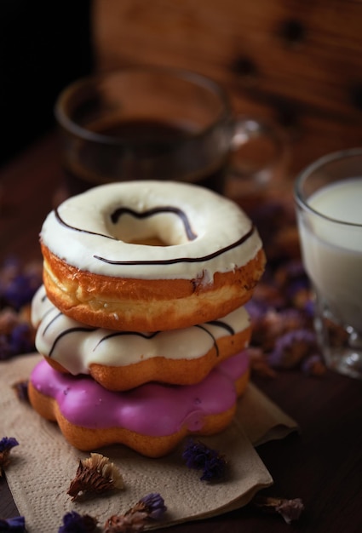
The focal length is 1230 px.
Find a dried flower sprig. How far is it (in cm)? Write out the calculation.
Location: (137, 515)
Endpoints: (103, 532), (163, 501)
Size in the image = √((163 − 103)² + (532 − 501)²) = 68 px
Real size ≈ 2.6 cm
Depth = focal length × real size / size in the image = 1230 × 2.6 / 68 = 47.0 cm
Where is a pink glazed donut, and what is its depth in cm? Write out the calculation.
Location: (137, 408)
Endpoints: (37, 411), (234, 404)
Size in the image = √((234 − 37)² + (411 − 404)²) = 197 px
Real size ≈ 8.0 cm
Depth = focal length × real size / size in the image = 1230 × 8.0 / 197 = 49.9 cm
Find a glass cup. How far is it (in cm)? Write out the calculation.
Location: (155, 129)
Endpoints: (58, 123), (279, 138)
Size in the image = √((279 − 58)² + (138 − 123)²) = 222 px
Real size ≈ 12.0 cm
Depth = focal length × real size / size in the image = 1230 × 12.0 / 222 = 66.5 cm
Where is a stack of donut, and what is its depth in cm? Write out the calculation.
Location: (144, 313)
Endpoints: (116, 441), (172, 183)
Size in the image = √((172 − 116)² + (441 − 183)²) = 264 px
Real size ≈ 10.6 cm
Depth = focal length × real size / size in the image = 1230 × 10.6 / 264 = 49.4 cm
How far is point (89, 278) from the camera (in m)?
0.477
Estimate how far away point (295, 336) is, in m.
0.584
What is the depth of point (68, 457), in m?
0.499
